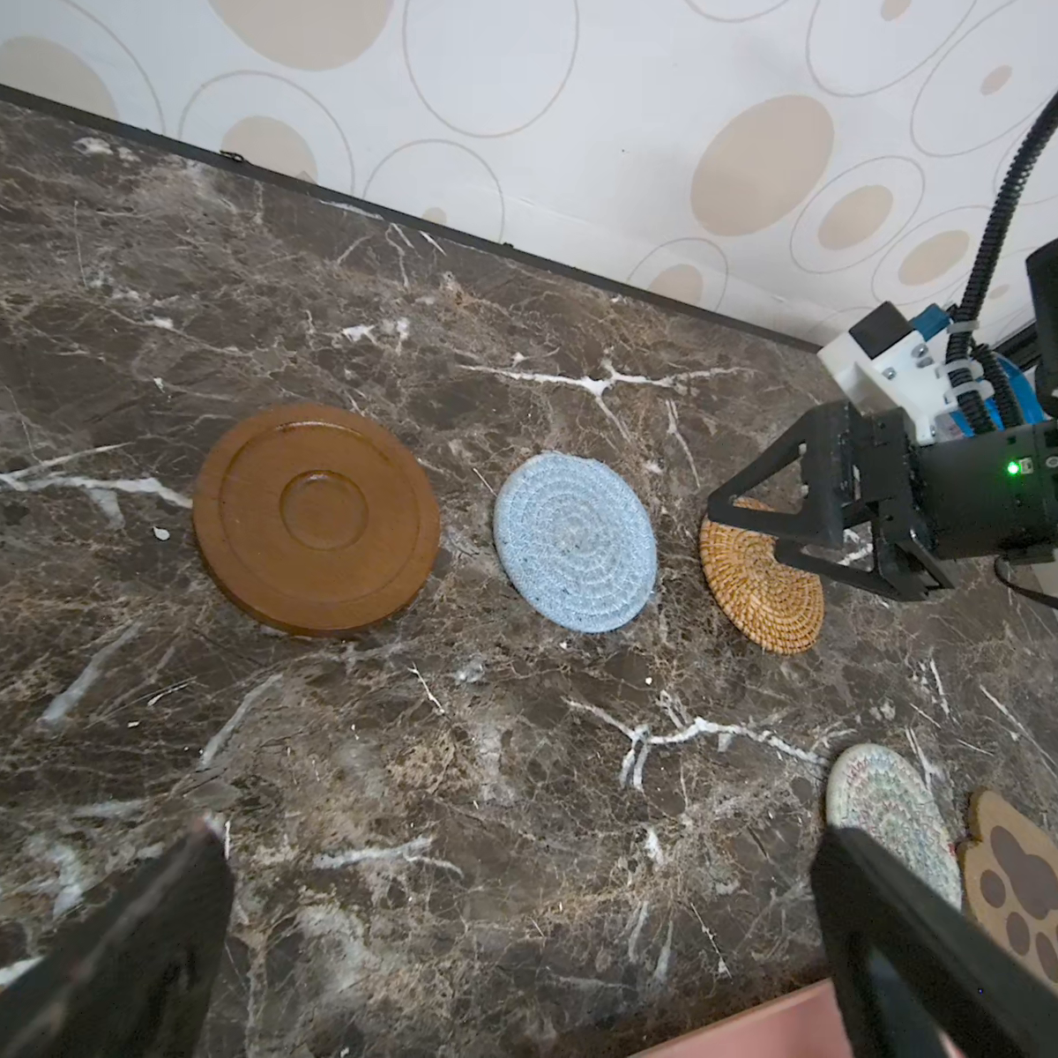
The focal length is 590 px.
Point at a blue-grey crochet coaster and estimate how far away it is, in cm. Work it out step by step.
Pixel: (572, 526)
Edges: (521, 465), (631, 618)
Apparent span = √((631 - 521)² + (618 - 465)²) = 188 px
Physical span ≈ 10.3 cm
Depth = focal length · physical span / apparent span = 590 · 10.3 / 188 = 32.3 cm
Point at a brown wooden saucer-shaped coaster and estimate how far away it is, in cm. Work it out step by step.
Pixel: (314, 497)
Edges: (267, 411), (364, 626)
Apparent span = √((364 - 267)² + (626 - 411)²) = 236 px
Physical span ≈ 10.8 cm
Depth = focal length · physical span / apparent span = 590 · 10.8 / 236 = 27.0 cm
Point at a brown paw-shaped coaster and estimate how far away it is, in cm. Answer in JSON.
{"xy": [1014, 865], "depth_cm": 39.1}
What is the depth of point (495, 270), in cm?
41.6
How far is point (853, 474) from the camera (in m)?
0.293
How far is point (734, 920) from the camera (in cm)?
29.2
